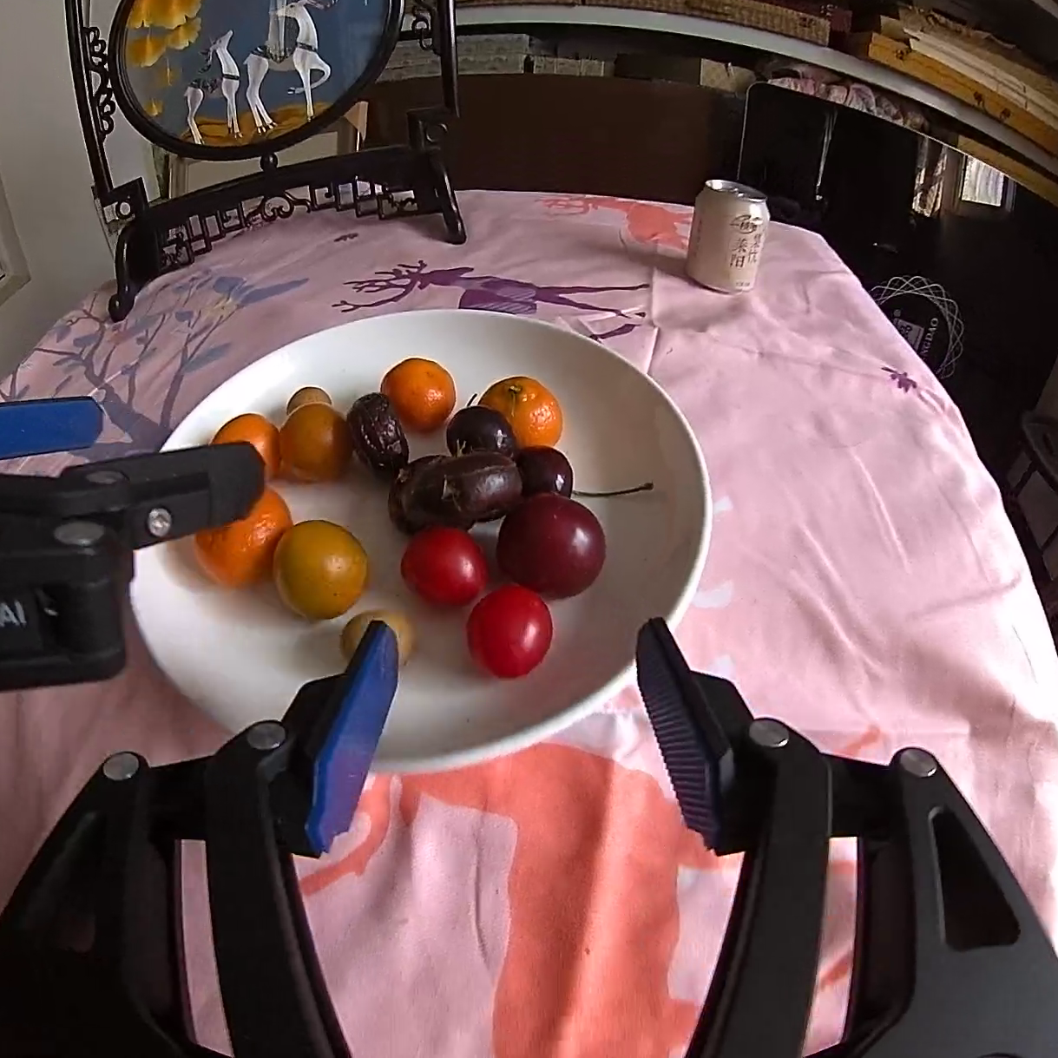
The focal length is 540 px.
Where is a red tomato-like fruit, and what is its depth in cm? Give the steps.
Pixel: (510, 625)
Edges: (478, 663), (542, 600)
Size in pixels = √((542 - 478)² + (663 - 600)²) = 90 px
Real size ≈ 3.0 cm
Distance = focal length · real size / size in pixels = 540 · 3.0 / 90 = 18.0 cm
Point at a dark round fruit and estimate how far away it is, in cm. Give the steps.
Pixel: (549, 550)
Edges: (504, 521), (601, 568)
Size in pixels = √((601 - 504)² + (568 - 521)²) = 108 px
Real size ≈ 3.8 cm
Distance = focal length · real size / size in pixels = 540 · 3.8 / 108 = 19.0 cm
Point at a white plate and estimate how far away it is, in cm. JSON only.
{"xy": [235, 652], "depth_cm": 18.0}
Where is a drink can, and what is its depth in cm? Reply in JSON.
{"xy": [727, 221], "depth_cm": 36.3}
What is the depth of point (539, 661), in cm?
17.3
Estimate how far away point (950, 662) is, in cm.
16.8
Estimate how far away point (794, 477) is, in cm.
25.2
